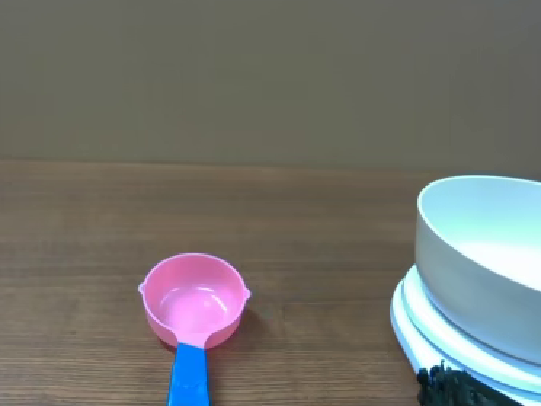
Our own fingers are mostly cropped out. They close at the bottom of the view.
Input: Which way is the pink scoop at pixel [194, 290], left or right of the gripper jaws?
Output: Left.
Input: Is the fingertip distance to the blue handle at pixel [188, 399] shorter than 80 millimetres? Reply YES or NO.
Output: NO.
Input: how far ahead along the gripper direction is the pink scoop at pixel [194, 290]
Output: Around 238 millimetres.
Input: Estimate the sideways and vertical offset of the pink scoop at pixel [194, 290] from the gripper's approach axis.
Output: Left 17 millimetres, down 137 millimetres.
